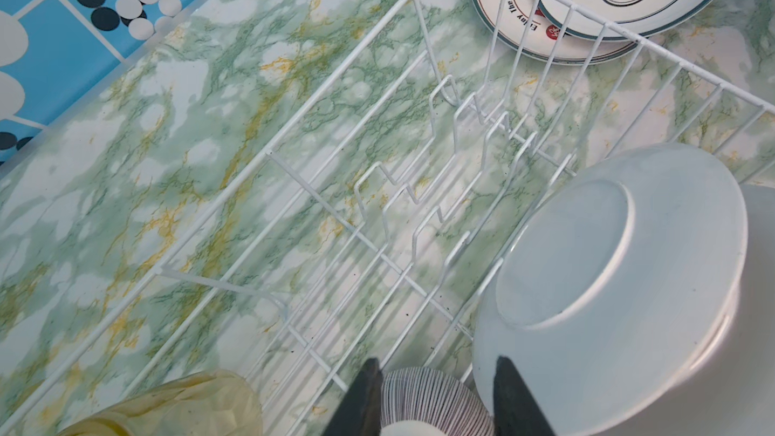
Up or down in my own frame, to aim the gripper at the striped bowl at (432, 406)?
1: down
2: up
1: down
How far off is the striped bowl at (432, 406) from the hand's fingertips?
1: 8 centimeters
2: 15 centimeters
2: 15 centimeters
